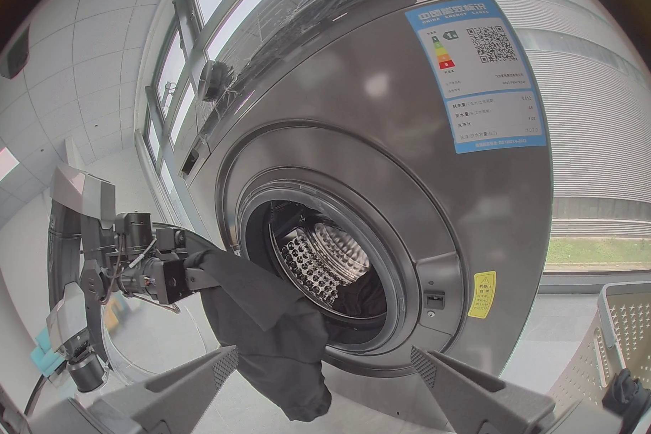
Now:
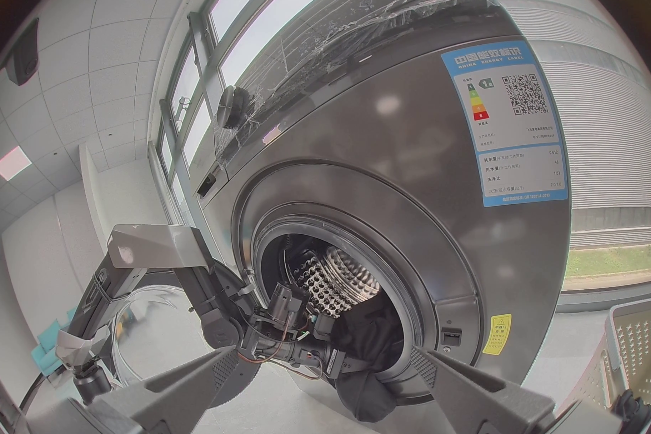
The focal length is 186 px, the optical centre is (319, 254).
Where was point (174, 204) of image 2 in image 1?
[163, 192]
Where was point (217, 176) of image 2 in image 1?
[199, 151]
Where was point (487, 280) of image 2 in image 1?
[467, 233]
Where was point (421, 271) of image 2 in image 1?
[399, 228]
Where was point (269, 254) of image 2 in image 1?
[254, 226]
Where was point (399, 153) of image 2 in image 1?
[368, 106]
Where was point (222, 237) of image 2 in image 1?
[208, 214]
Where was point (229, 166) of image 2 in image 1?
[210, 139]
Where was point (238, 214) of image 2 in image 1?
[221, 187]
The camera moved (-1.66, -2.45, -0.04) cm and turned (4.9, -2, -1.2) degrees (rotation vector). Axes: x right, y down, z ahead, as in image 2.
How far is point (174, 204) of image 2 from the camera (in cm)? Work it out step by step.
Same point in image 1: (163, 192)
Lens distortion: too large to triangulate
Depth by eye ≈ 292.2 cm
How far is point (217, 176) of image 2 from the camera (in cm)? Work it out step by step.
Same point in image 1: (199, 151)
Lens distortion: too large to triangulate
Depth by eye ≈ 29.0 cm
